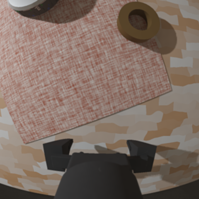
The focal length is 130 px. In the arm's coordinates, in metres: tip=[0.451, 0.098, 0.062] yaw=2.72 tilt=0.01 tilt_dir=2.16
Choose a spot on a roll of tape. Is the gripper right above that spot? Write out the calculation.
Roll of tape: at (142, 13)
Going straight down, the gripper lands at: (99, 134)
Gap right in the picture ≈ 0.054 m
Gap up in the picture ≈ 0.177 m
Picture right, in the arm's axes = (cos(yaw), sin(yaw)) = (cos(2.72), sin(2.72)) = (-0.912, 0.409)
Picture up, in the arm's axes = (-sin(yaw), cos(yaw)) = (-0.409, -0.912)
Move = gap right × picture right + gap up × picture up = 0.054 × (-0.912, 0.409) + 0.177 × (-0.409, -0.912) = (-0.122, -0.139) m
New position = tip + move = (0.451, 0.098) + (-0.122, -0.139) = (0.329, -0.041) m
Length of the move = √((-0.122)² + (-0.139)²) = 0.185 m
Lined up (within 0.02 m)? 0.185 ≥ 0.02, so no
